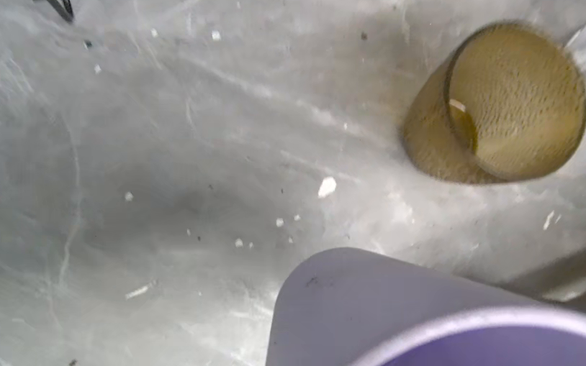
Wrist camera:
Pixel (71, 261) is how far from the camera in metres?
0.268 m.
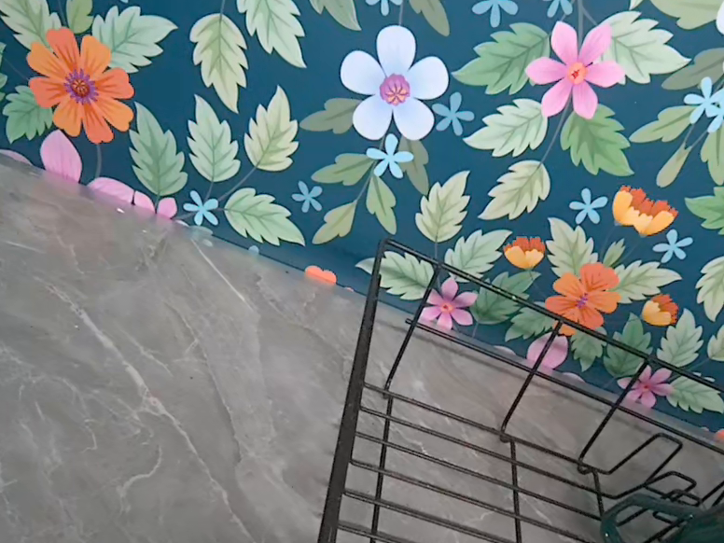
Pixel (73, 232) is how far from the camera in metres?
0.542 m.
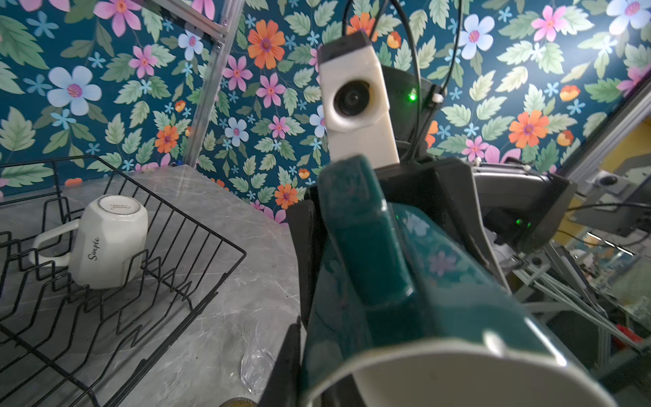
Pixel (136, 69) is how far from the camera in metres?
0.518 m.
